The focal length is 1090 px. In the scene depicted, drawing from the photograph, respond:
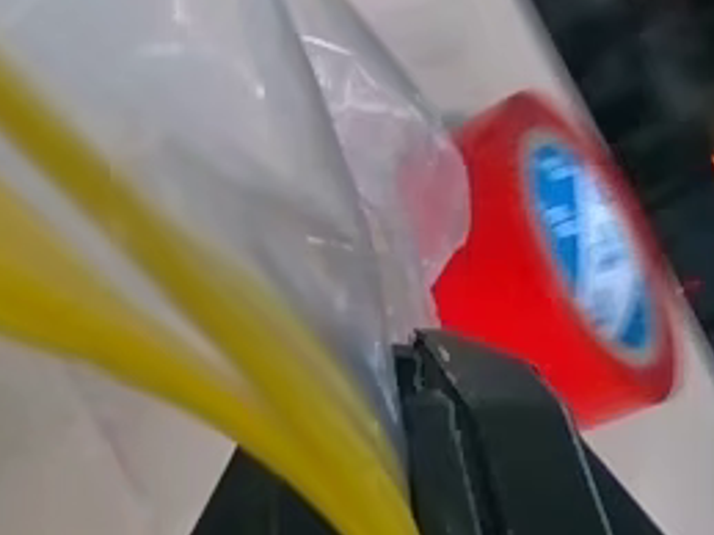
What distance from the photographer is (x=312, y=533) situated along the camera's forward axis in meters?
0.069

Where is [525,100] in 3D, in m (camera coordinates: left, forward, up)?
(-0.053, 0.354, 0.054)

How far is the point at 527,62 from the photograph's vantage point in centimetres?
51.4

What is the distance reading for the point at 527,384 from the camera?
8.2 cm

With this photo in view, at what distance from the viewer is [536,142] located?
0.344 m

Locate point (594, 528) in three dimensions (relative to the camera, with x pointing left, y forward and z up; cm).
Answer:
(-1.5, 7.0, -1.6)

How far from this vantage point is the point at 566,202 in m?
0.348

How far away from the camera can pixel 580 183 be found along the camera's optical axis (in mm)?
356

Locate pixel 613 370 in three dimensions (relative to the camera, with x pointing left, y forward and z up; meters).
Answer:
(-0.071, 0.312, -0.029)

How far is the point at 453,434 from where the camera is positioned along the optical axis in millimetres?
76

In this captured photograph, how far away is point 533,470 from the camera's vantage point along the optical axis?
7.3cm

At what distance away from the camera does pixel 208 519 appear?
0.072 m
